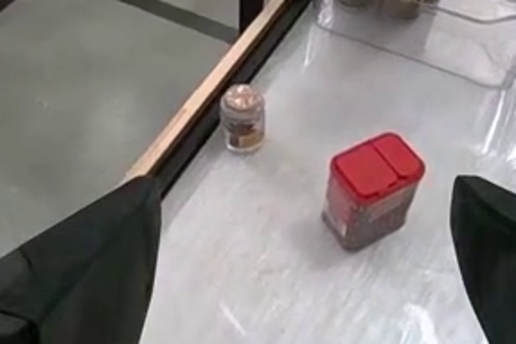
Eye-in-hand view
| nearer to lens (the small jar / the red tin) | The red tin |
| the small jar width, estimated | 4.1 cm |
